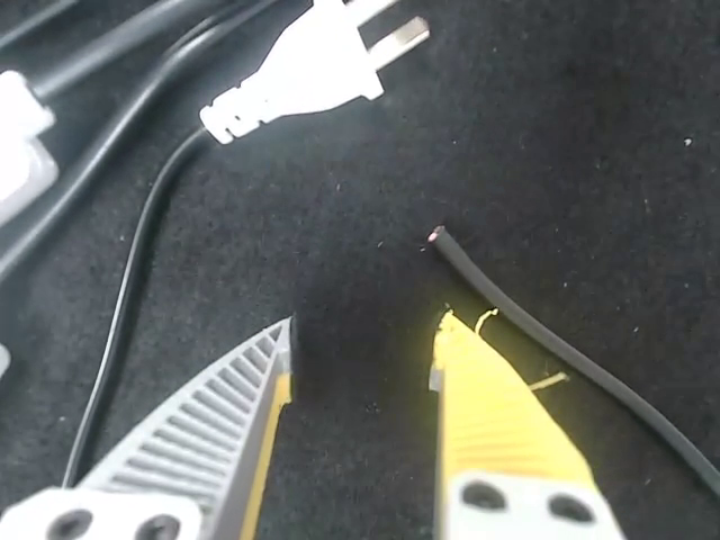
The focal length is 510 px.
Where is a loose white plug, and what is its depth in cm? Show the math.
Position in the image: (303, 63)
Endpoints: (278, 37), (343, 104)
Size in the image = √((343 − 278)² + (104 − 37)²) = 93 px
Physical size ≈ 2.0 cm
Distance = focal length × physical size ÷ size in the image = 510 × 2.0 ÷ 93 = 11.0 cm
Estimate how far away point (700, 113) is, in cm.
13.8
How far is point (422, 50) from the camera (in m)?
0.12
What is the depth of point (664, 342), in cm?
14.7
